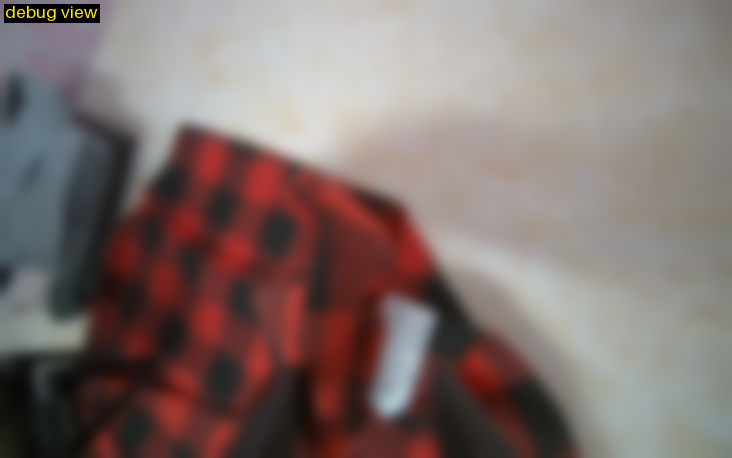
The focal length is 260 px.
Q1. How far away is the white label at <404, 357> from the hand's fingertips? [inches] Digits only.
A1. 3.8

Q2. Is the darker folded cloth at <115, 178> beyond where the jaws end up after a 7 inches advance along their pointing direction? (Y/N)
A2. Y

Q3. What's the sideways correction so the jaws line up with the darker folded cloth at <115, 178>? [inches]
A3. left 12.1

